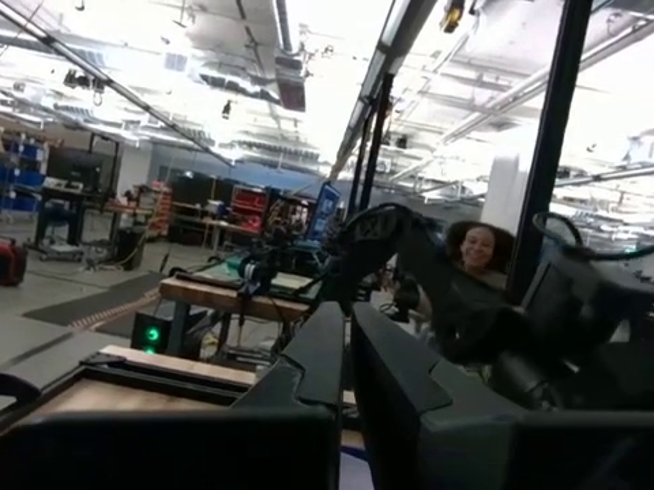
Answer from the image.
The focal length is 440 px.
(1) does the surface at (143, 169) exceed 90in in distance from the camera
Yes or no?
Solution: yes
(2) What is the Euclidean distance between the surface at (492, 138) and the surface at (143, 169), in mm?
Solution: 4354mm
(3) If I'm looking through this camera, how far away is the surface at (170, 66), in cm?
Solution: 499.2cm
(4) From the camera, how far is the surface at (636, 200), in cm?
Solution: 489.7cm
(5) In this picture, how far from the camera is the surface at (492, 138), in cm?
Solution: 525.8cm
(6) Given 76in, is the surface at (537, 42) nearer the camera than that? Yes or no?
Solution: no
